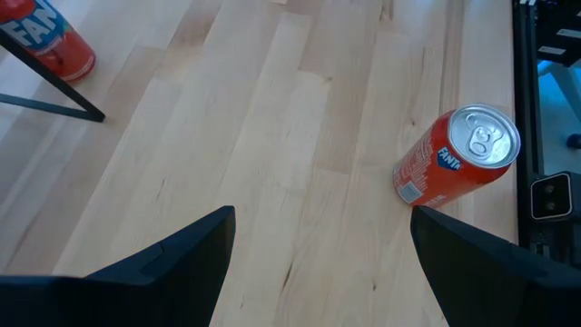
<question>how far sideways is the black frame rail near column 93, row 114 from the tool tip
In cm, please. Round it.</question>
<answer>left by 25 cm</answer>
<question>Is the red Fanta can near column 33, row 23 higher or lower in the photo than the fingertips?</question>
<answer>higher</answer>
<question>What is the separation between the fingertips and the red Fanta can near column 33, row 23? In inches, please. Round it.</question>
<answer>approx. 15 in</answer>
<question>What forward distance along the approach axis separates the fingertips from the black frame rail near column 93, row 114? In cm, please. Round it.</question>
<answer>approx. 26 cm</answer>
